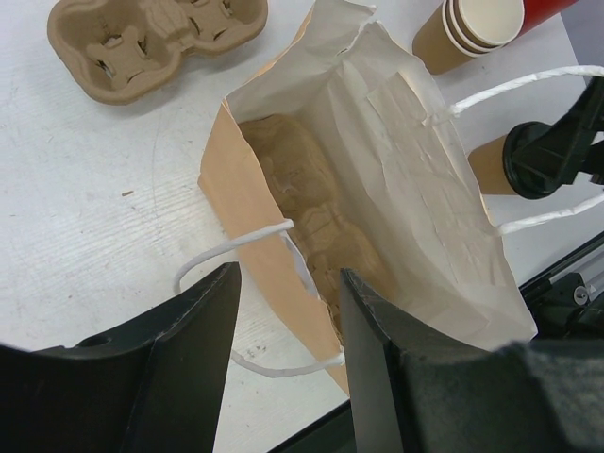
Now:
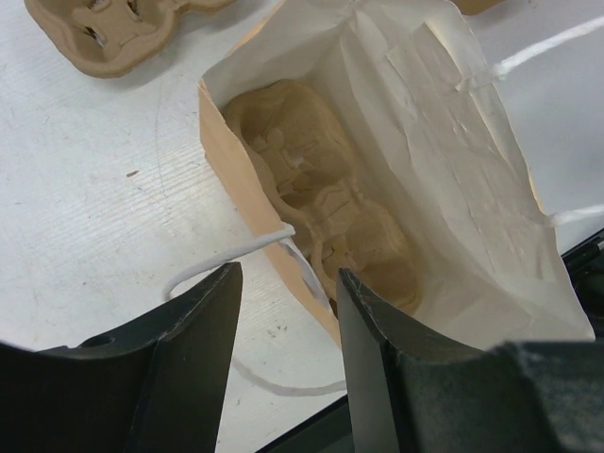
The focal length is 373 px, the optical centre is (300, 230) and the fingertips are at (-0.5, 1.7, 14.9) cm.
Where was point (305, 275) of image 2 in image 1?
[301, 272]
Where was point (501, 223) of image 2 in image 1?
[460, 236]
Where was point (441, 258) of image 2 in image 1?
[411, 274]
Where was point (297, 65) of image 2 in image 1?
[290, 102]
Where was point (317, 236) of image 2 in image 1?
[303, 249]
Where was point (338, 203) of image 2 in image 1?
[321, 223]
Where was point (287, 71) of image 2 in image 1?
[280, 107]
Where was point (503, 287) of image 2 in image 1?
[464, 295]
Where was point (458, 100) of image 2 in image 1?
[424, 133]
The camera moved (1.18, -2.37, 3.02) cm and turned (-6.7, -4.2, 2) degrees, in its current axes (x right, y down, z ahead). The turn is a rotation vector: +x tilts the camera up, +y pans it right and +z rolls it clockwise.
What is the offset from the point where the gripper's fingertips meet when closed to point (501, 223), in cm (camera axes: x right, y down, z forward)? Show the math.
In image 1: (460, 236)
Lens distortion: small
Without the rotation = (460, 236) rotated by (6.7, 4.2, -2) degrees = (494, 185)
Shift in y = 185 − 223 = -38 px
Pixels from centre = 185 − 230 = -45 px
Depth = (focal length × move down − pixels from centre × move ahead) ÷ shift = (373 × (-2.37) − (-45) × 3.02) ÷ (-38) = (-884.01 − (-135.9)) ÷ (-38) = -748.11 ÷ (-38) = 19.7 cm
Right of the camera ≈ 10.8 cm
Down from the camera ≈ -0.4 cm
Offset = (right, down, depth) − fingertips = (10.8, -0.4, 19.7) − (-0.5, 1.7, 14.9) = (11.3, -2.1, 4.8) cm
Would the fingertips close on that exact spot? no
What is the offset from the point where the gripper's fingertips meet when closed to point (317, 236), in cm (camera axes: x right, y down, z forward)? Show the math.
In image 1: (303, 249)
Lens distortion: small
Without the rotation = (303, 249) rotated by (6.7, 4.2, -2) degrees = (330, 205)
Shift in y = 205 − 236 = -31 px
Pixels from centre = 205 − 230 = -25 px
Depth = (focal length × move down − pixels from centre × move ahead) ÷ shift = (373 × (-2.37) − (-25) × 3.02) ÷ (-31) = (-884.01 − (-75.5)) ÷ (-31) = -808.51 ÷ (-31) = 26.1 cm
Right of the camera = (x − centre x) × depth ÷ focal length = (317 − 300) × 26.1 ÷ 373 = 1.2 cm
Down from the camera = (y − centre y) × depth ÷ focal length = (236 − 230) × 26.1 ÷ 373 = 0.4 cm
Offset = (right, down, depth) − fingertips = (1.2, 0.4, 26.1) − (-0.5, 1.7, 14.9) = (1.7, -1.3, 11.2) cm
Would the fingertips close on that exact spot? no
